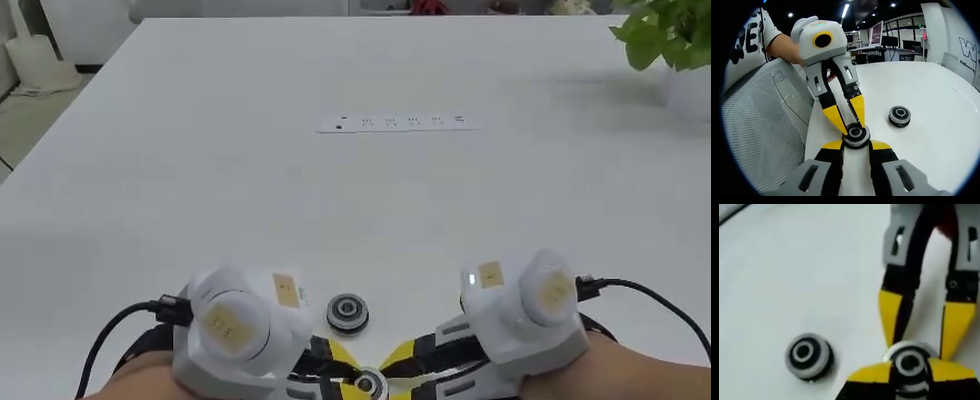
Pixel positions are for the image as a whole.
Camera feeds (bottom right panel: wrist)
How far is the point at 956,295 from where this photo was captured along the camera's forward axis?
0.371 feet

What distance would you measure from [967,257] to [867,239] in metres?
0.201

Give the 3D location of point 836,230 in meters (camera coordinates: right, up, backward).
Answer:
(-0.029, 0.131, -0.341)

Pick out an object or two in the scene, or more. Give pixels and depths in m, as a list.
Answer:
- wheel [910, 362]: 0.126 m

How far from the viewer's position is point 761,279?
0.293 metres

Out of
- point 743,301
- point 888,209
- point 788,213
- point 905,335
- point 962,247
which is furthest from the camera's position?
point 788,213

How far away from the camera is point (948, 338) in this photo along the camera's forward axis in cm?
11.7

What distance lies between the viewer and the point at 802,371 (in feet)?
0.477

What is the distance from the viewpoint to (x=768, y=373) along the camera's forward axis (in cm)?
17.3

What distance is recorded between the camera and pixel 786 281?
0.877 ft

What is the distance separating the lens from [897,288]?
14.4 cm

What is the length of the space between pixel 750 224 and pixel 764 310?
0.530 m

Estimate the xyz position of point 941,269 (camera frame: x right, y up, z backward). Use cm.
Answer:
(10.7, 3.7, -20.1)

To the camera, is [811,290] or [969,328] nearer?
[969,328]

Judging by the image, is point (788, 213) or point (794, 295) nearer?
point (794, 295)

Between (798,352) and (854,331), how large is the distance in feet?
0.185

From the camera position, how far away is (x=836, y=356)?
16.7cm

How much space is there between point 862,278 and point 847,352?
9.7 centimetres
